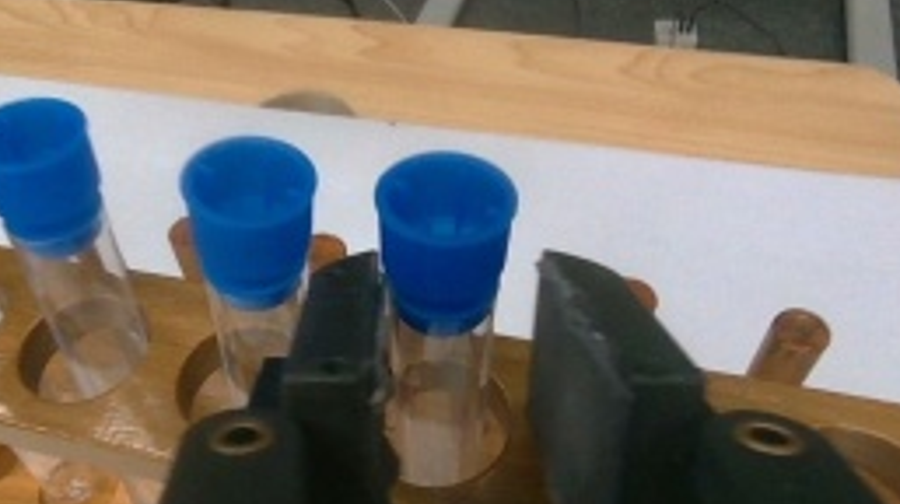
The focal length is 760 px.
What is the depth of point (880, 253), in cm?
23.8
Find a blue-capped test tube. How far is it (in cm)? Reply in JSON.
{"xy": [26, 145], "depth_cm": 10.5}
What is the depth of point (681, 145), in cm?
30.6
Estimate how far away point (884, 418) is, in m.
0.111
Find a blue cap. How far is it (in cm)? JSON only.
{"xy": [442, 194], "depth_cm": 8.0}
